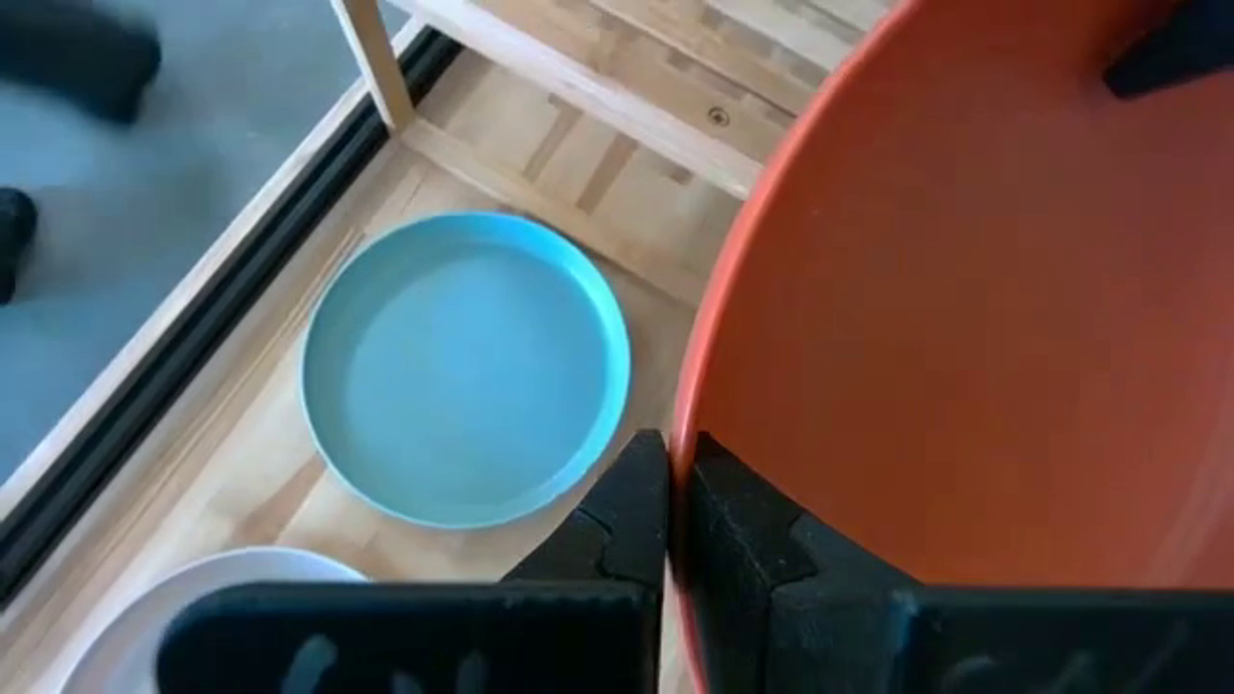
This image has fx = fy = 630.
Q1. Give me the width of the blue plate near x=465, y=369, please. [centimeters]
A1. Approximately 18.8 centimeters

